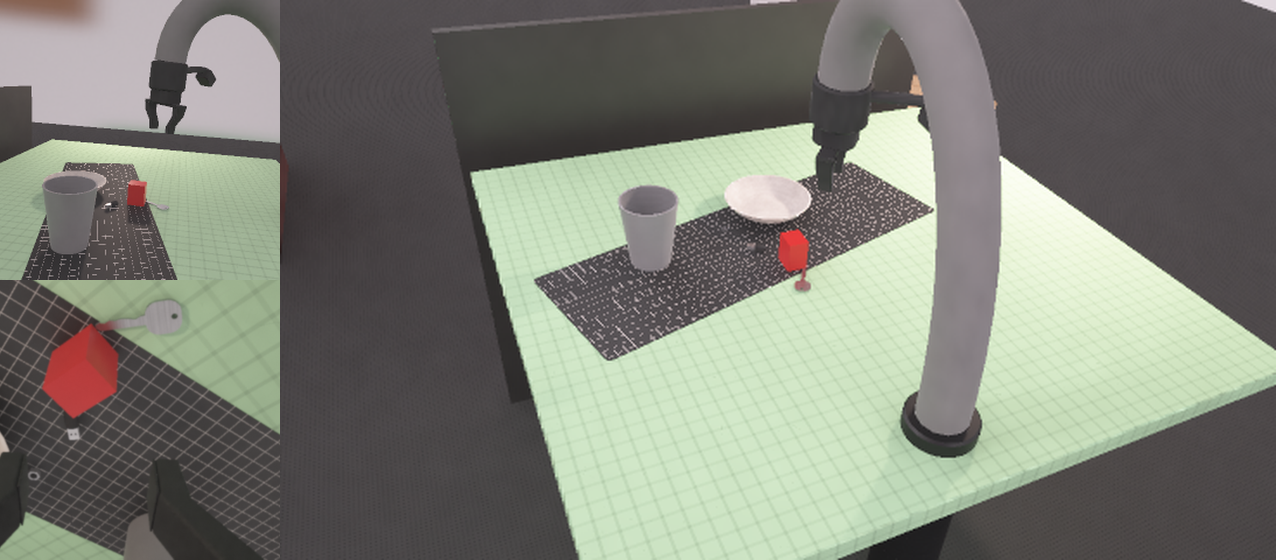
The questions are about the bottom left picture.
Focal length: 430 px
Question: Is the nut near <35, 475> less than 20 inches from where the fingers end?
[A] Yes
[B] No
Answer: A

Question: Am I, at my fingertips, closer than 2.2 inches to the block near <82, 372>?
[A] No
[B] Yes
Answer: A

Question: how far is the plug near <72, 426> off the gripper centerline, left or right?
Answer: 0.7 inches to the left

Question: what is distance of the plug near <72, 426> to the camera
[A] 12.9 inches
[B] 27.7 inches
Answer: A

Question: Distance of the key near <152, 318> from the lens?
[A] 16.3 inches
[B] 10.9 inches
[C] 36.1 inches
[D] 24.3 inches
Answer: B

